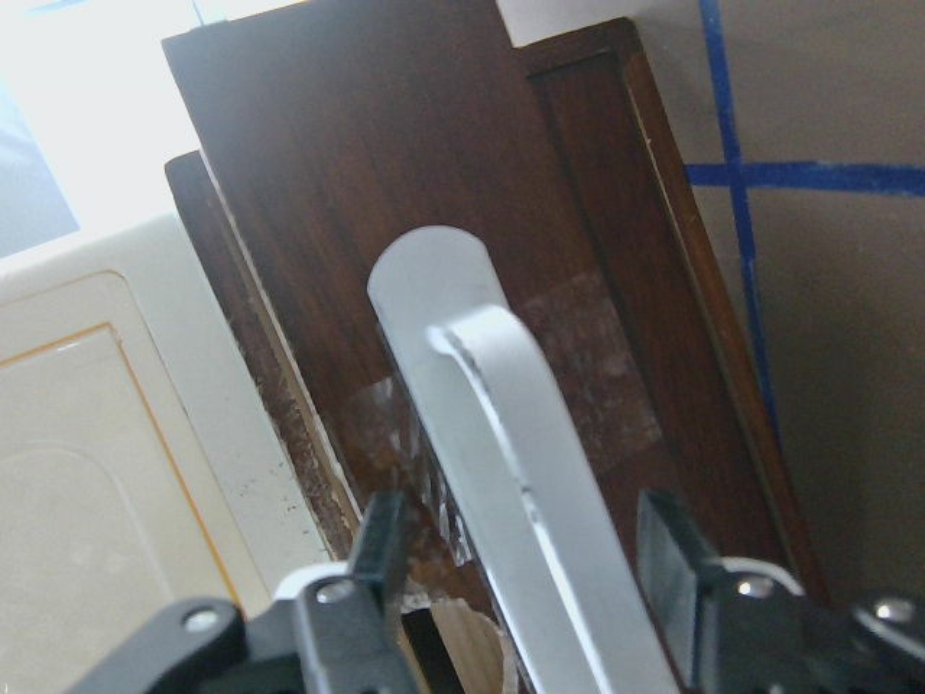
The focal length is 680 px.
Query: For the hand to aim right at the handle near (497, 433), up or down according to its camera?
Result: up
